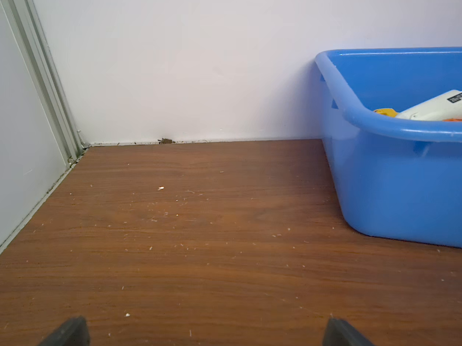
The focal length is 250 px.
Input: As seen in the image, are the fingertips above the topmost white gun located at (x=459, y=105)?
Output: no
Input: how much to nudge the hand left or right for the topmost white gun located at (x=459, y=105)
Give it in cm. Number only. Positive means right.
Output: 26.7
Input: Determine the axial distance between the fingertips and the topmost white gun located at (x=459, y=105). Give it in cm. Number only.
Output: 19.9
